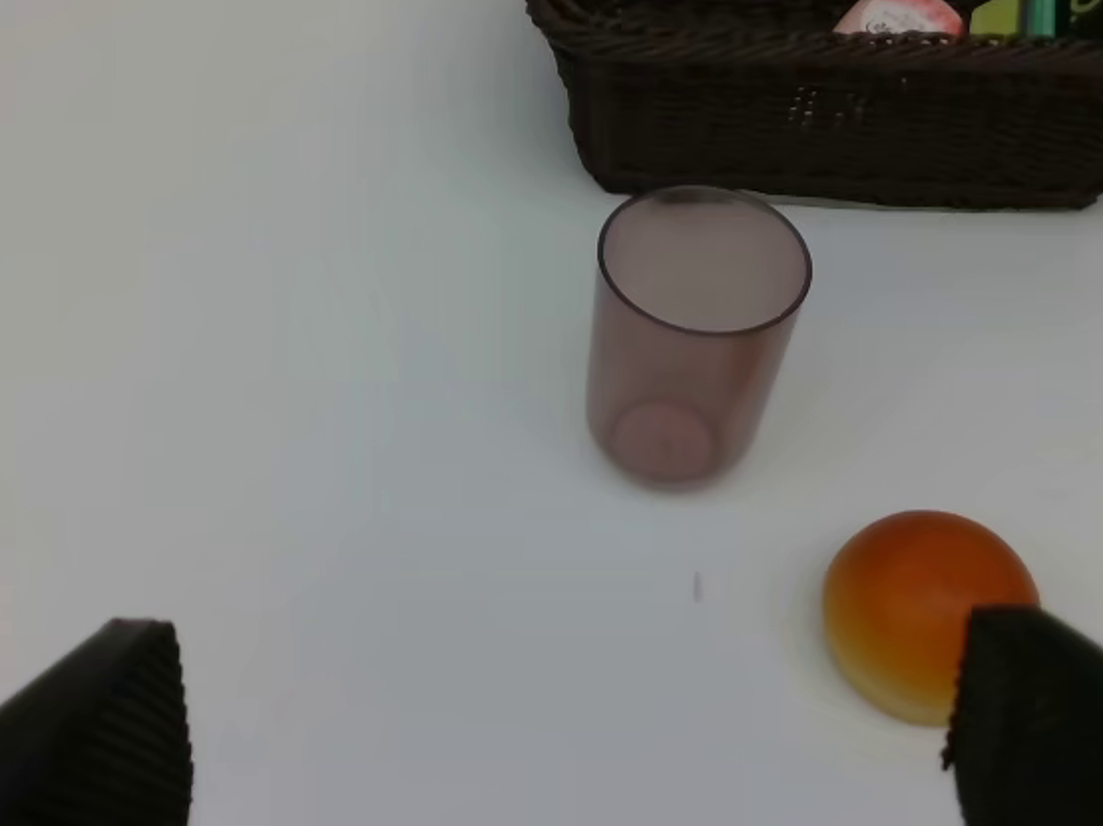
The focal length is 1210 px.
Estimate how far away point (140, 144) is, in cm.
57.3
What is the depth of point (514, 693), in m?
0.404
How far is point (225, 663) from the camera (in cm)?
40.6
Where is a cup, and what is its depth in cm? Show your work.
Pixel: (705, 277)
Edge pixels: (688, 484), (710, 188)
Apparent size = √((710 − 688)² + (484 − 188)²) = 297 px
True size ≈ 10.9 cm
Distance from the camera = focal length × true size ÷ apparent size = 1210 × 10.9 ÷ 297 = 44.4 cm
